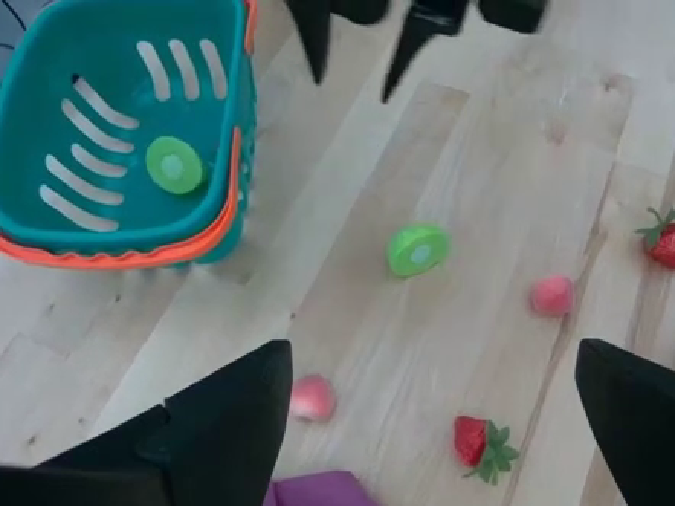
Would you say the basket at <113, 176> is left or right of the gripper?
Left.

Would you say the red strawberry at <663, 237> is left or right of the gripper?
Right.

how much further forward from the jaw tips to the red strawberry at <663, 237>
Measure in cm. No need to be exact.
27 cm.

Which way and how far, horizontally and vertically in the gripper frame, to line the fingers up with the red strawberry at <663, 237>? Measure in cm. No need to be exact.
19 cm right and 4 cm down.

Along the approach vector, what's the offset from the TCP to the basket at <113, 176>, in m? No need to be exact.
0.32 m.

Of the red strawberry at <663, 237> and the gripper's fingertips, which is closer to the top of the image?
The red strawberry at <663, 237>.

